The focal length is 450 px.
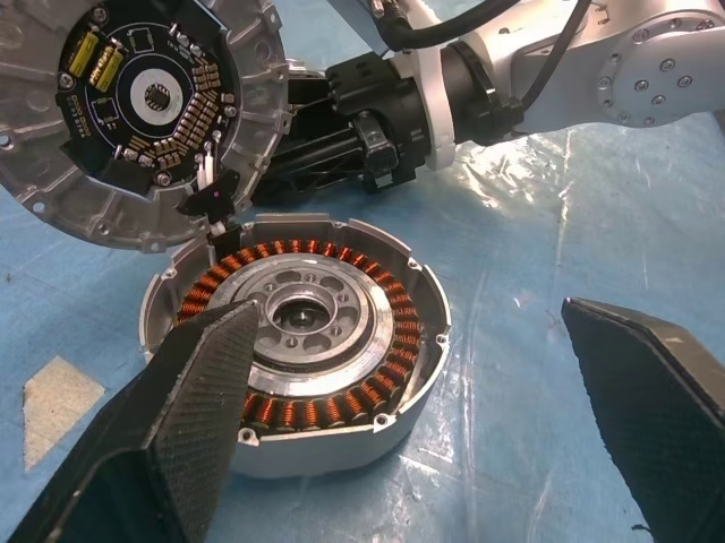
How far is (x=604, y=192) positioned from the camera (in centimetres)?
26.7

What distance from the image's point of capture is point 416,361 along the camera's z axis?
139mm

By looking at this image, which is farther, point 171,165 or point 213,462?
point 171,165

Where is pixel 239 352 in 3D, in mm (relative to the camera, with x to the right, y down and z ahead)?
(-26, 16, 93)

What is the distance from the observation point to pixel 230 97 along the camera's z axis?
0.479ft

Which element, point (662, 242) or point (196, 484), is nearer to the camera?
point (196, 484)

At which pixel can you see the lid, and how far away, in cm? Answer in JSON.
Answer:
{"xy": [135, 114], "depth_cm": 12.8}

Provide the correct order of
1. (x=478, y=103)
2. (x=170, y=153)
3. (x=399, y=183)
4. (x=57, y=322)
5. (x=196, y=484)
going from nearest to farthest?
1. (x=196, y=484)
2. (x=170, y=153)
3. (x=57, y=322)
4. (x=478, y=103)
5. (x=399, y=183)

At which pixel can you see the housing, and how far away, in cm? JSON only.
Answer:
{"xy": [296, 360], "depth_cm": 12.7}

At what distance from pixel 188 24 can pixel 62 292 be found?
0.372ft

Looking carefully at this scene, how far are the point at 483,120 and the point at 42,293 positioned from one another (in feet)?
0.653

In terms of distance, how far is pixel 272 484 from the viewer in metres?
0.133

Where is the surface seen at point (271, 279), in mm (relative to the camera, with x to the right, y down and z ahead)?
(-31, 1, 149)

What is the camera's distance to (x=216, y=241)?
0.522ft

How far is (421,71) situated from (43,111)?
144mm

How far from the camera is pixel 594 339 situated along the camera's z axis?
0.087m

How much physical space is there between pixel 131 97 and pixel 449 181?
177 mm

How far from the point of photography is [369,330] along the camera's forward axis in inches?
5.56

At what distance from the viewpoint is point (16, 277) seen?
176 mm
